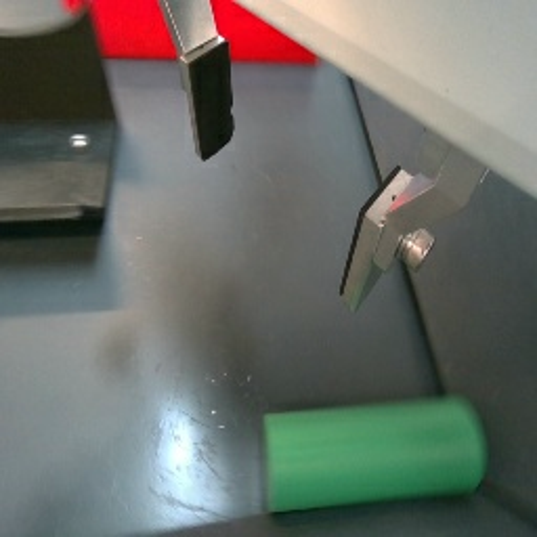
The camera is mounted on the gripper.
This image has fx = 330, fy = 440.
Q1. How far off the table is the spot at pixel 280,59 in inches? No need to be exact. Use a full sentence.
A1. Measured up from the table, the spot at pixel 280,59 is at 0 inches.

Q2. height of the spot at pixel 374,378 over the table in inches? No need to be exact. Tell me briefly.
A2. The spot at pixel 374,378 is 0 inches above the table.

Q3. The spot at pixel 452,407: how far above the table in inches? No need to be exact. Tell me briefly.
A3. The spot at pixel 452,407 is 1 inch above the table.

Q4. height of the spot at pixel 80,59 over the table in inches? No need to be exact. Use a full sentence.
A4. Relative to the table, the height of the spot at pixel 80,59 is 2 inches.

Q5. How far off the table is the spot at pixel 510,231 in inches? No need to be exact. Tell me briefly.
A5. The spot at pixel 510,231 is 2 inches above the table.

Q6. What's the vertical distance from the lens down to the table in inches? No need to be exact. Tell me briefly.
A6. The camera is 7 inches above the table.

